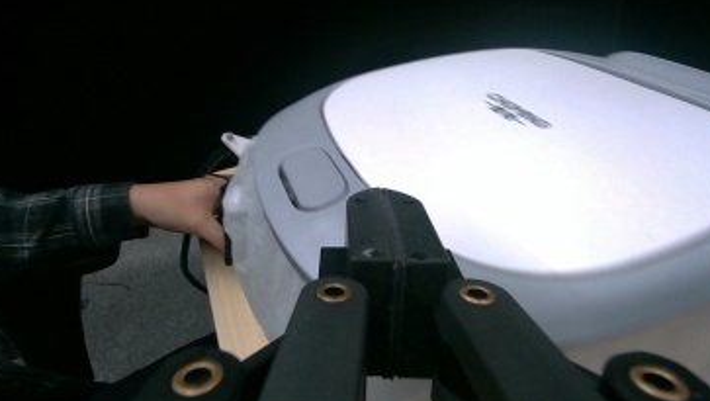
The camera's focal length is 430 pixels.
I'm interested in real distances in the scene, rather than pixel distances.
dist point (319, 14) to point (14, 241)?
48.1 centimeters

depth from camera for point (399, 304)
8.2 centimeters

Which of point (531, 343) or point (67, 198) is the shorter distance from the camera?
Point (531, 343)

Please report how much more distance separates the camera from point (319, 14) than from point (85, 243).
19.6 centimeters

